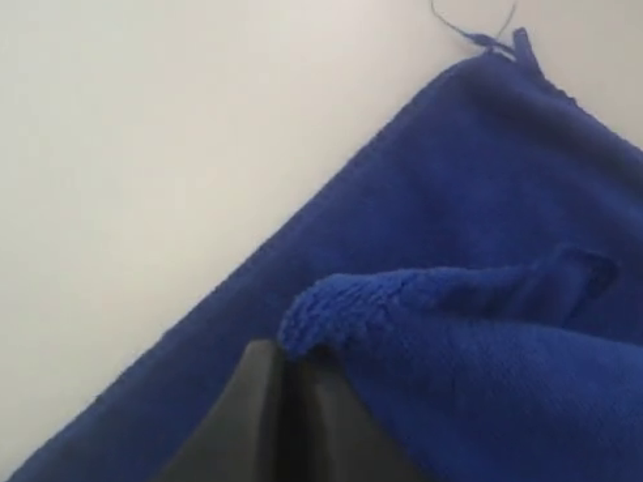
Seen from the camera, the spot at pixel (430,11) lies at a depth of 0.270 m.
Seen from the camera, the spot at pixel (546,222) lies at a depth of 0.236 m.
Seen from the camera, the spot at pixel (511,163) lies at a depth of 0.245 m.
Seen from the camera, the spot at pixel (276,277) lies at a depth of 0.232 m.
